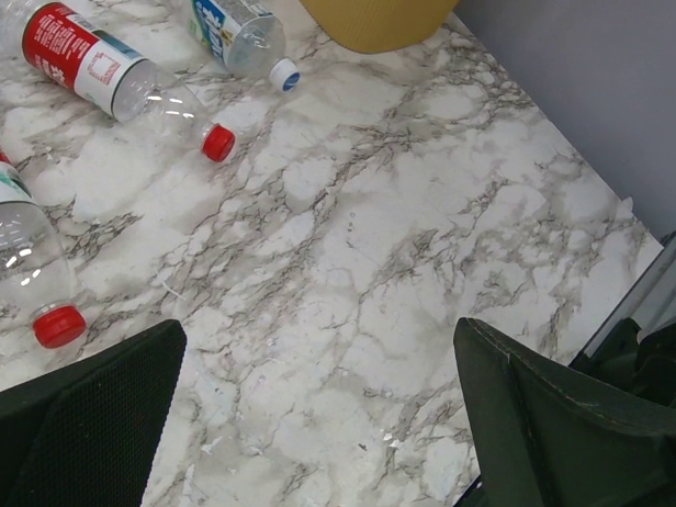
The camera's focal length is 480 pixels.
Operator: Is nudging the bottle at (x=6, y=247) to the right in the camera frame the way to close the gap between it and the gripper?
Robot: yes
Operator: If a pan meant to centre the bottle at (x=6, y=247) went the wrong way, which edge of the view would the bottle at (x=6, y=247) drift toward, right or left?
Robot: left
